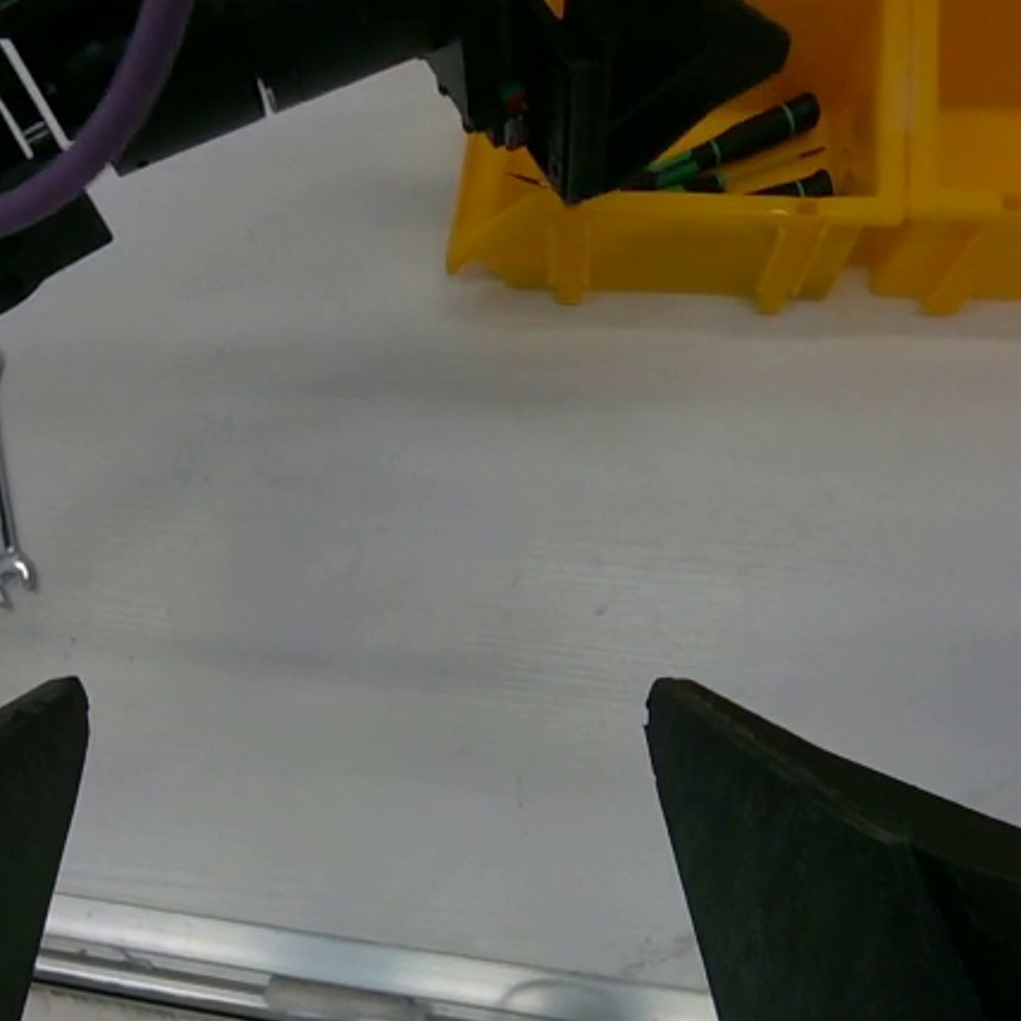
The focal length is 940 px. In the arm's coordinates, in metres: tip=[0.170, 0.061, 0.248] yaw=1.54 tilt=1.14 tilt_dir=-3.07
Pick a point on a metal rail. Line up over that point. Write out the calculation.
Metal rail: pixel (316, 981)
Where the gripper would land: (497, 782)
Offset right in the image ~ -0.079 m
Offset up in the image ~ -0.080 m
Image right, in the arm's axes = (cos(yaw), sin(yaw)) = (cos(1.54), sin(1.54)) = (0.031, 1.000)
Image up, in the arm's axes = (-sin(yaw), cos(yaw)) = (-1.000, 0.031)
Move = offset right * image right + offset up * image up = -0.079 * (0.031, 1.000) + (-0.080) * (-1.000, 0.031) = (0.078, -0.081) m
Goal = tip + move = (0.170, 0.061) + (0.078, -0.081) = (0.248, -0.020) m
Distance to move = sqrt(0.078**2 + (-0.081)**2) = 0.112 m
Lined up to begin with (within 0.02 m)? 0.112 >= 0.02, so no
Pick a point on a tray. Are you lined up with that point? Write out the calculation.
Tray: pixel (650, 230)
Where the gripper would land: (497, 782)
Offset right in the image ~ 0.075 m
Offset up in the image ~ 0.210 m
Image right, in the arm's axes = (cos(yaw), sin(yaw)) = (cos(1.54), sin(1.54)) = (0.031, 1.000)
Image up, in the arm's axes = (-sin(yaw), cos(yaw)) = (-1.000, 0.031)
Move = offset right * image right + offset up * image up = 0.075 * (0.031, 1.000) + 0.210 * (-1.000, 0.031) = (-0.208, 0.082) m
Goal = tip + move = (0.170, 0.061) + (-0.208, 0.082) = (-0.038, 0.143) m
Distance to move = sqrt((-0.208)**2 + 0.082**2) = 0.224 m
Lined up (within 0.02 m)? 0.224 >= 0.02, so no
